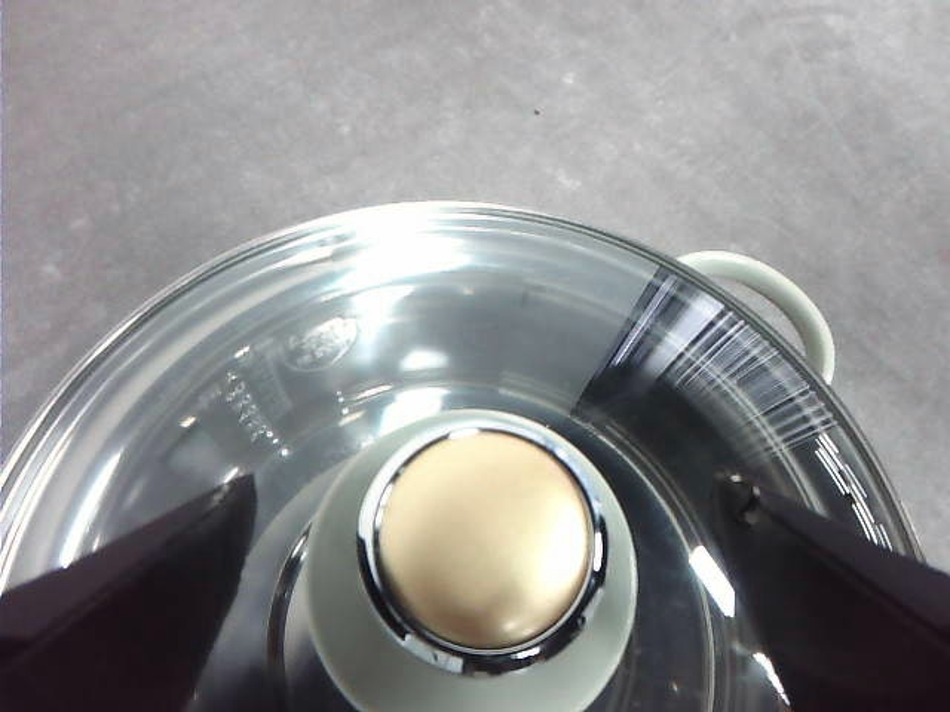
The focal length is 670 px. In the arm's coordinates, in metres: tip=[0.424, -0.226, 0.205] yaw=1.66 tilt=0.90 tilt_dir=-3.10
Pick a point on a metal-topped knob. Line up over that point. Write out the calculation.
Metal-topped knob: pixel (484, 542)
Spot straight below the gripper: (485, 492)
Offset right in the image ≈ 0.000 m
Offset up in the image ≈ -0.011 m
Image right, in the arm's axes = (cos(yaw), sin(yaw)) = (cos(1.66), sin(1.66)) = (-0.089, 0.996)
Image up, in the arm's axes = (-sin(yaw), cos(yaw)) = (-0.996, -0.089)
Move = offset right * image right + offset up * image up = 0.000 * (-0.089, 0.996) + (-0.011) * (-0.996, -0.089) = (0.011, 0.001) m
New position = tip + move = (0.424, -0.226) + (0.011, 0.001) = (0.435, -0.225) m
Length of the move = sqrt(0.011^2 + 0.001^2) = 0.011 m
Lined up before the move (within 0.02 m)? 0.011 < 0.02, so yes
